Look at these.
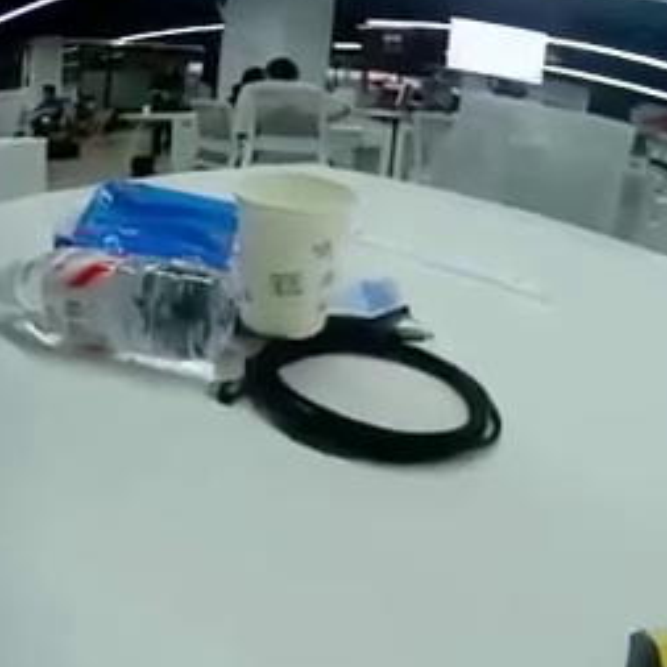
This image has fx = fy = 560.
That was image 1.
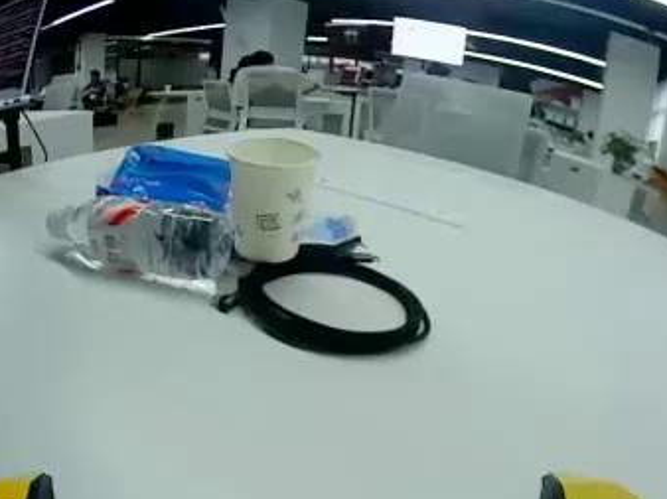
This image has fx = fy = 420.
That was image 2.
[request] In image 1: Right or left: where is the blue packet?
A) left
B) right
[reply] A
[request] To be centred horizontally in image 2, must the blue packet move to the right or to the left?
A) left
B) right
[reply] B
